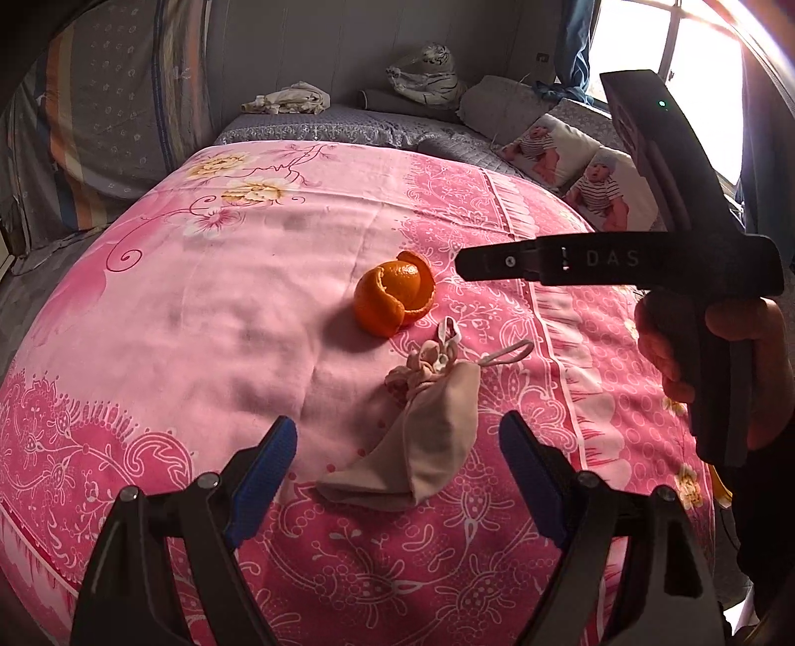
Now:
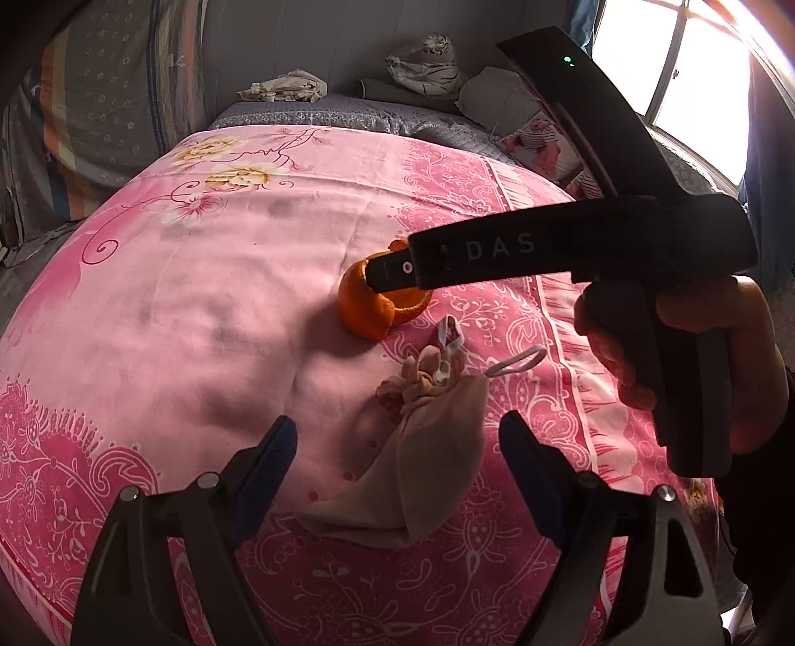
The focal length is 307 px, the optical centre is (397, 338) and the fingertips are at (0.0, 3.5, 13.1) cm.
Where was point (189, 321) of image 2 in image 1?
[216, 323]
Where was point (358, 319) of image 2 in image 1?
[372, 319]
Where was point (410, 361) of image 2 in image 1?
[413, 354]
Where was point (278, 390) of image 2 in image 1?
[301, 380]
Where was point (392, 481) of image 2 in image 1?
[398, 452]
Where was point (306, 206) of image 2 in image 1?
[318, 221]
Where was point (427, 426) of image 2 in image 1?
[427, 405]
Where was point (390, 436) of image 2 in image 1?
[397, 418]
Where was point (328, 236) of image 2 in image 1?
[339, 247]
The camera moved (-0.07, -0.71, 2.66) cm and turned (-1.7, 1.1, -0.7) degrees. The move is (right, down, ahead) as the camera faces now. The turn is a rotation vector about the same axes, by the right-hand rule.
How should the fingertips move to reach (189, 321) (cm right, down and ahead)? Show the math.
Match in image 1: (216, 323)
Lens distortion: too large to triangulate
Depth by eye ≈ 15.4 cm
Right of the camera ≈ -12.6 cm
Down from the camera ≈ -1.0 cm
Offset = (right, down, depth) − fingertips = (-12.6, -1.0, 15.4) − (0.0, 3.5, 13.1) = (-12.6, -4.5, 2.3) cm
Would the fingertips close on that exact spot? no
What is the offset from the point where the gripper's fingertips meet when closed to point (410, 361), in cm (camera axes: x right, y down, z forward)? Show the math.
Match in image 1: (413, 354)
Lens distortion: small
Without the rotation = (413, 354) rotated by (1.7, -1.1, 0.7) degrees = (407, 345)
Parallax in y = 345 − 361 = -16 px
Pixels from centre = 345 − 338 = 7 px
Depth = (focal length × move down − pixels from centre × move ahead) / parallax = (307 × (-0.71) − 7 × 2.66) / (-16) = (-217.97 − 18.62) / (-16) = -236.59 / (-16) = 14.8 cm
Right of the camera = (x − centre x) × depth / focal length = (410 − 397) × 14.8 / 307 = 0.6 cm
Down from the camera = (y − centre y) × depth / focal length = (361 − 338) × 14.8 / 307 = 1.1 cm
Offset = (right, down, depth) − fingertips = (0.6, 1.1, 14.8) − (0.0, 3.5, 13.1) = (0.6, -2.4, 1.7) cm
Would the fingertips close on that exact spot? no
